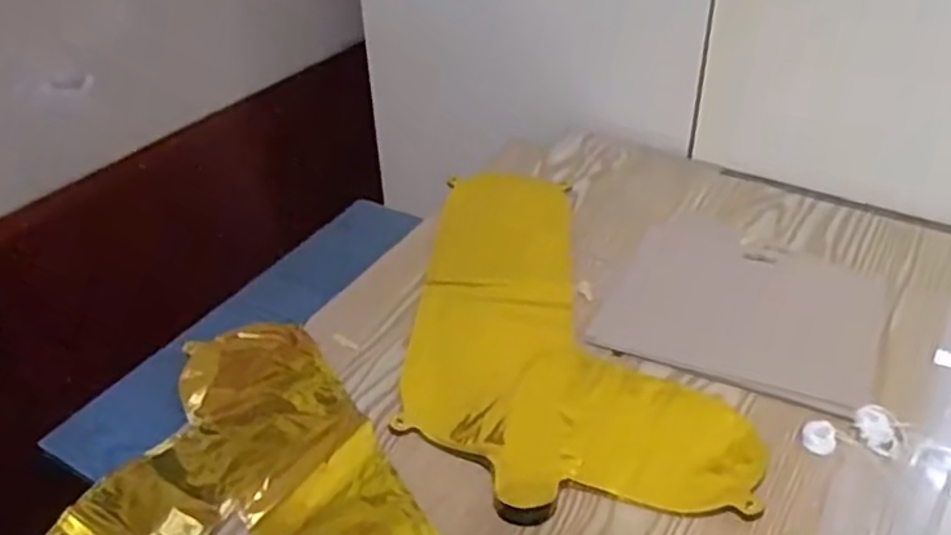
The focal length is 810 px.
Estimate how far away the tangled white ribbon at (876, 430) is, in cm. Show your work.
Endpoints: (878, 405), (878, 454)
Actual span ≈ 3.2 cm
Span in pixels = 454 − 405 = 49 px
Distance = focal length × actual span / span in pixels = 810 × 3.2 / 49 = 52.9 cm
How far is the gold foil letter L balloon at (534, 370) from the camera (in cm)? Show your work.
Endpoints: (474, 174), (747, 517)
Actual span ≈ 35.3 cm
Span in pixels = √((747 − 474)² + (517 − 174)²) = 438 px
Distance = focal length × actual span / span in pixels = 810 × 35.3 / 438 = 65.3 cm
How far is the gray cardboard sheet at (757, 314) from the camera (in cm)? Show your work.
Endpoints: (603, 294), (878, 374)
Actual span ≈ 22.6 cm
Span in pixels = √((878 − 603)² + (374 − 294)²) = 286 px
Distance = focal length × actual span / span in pixels = 810 × 22.6 / 286 = 64.0 cm
